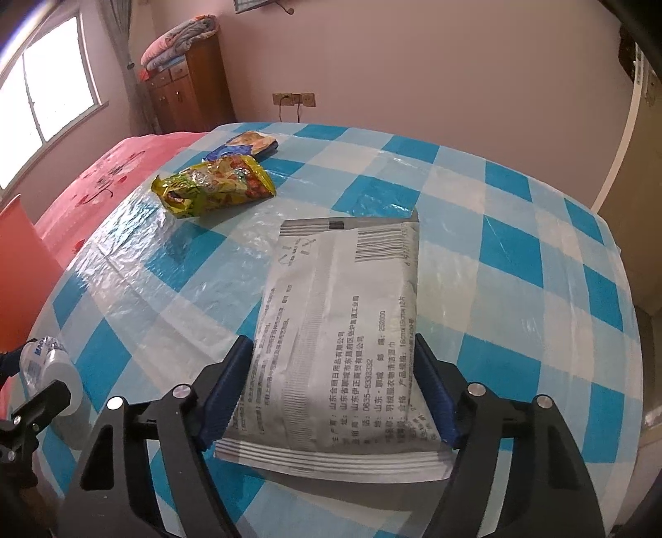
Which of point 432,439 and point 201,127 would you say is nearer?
point 432,439

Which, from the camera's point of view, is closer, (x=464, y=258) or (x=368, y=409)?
(x=368, y=409)

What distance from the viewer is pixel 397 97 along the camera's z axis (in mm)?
1016

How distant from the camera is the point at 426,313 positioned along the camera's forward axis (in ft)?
0.43

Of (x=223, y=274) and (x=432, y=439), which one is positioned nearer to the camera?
(x=432, y=439)

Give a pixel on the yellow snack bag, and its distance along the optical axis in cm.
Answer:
(215,188), 17.4 cm

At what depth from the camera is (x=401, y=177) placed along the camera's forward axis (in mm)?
209

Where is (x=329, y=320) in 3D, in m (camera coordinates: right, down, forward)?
(-0.002, 0.018, 0.099)

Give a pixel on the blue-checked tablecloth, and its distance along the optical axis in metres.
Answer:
(513,253), 0.154 metres

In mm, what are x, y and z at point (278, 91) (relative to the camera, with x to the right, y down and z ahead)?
(-358, -1188, 1324)

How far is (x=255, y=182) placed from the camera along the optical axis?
197mm

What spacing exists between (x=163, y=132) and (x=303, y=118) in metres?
1.61

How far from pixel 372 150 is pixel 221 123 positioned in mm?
1944

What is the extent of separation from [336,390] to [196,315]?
0.10 metres

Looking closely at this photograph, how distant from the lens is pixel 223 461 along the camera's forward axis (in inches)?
3.50

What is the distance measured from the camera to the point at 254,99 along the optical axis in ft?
4.76

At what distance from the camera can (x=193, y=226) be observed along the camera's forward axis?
0.19m

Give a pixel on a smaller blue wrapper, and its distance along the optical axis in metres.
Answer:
[248,145], 0.243 metres

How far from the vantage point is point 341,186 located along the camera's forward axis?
20.4cm

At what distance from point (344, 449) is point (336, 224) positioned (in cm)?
10.4

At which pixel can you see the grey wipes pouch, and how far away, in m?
(344, 327), 0.096 m
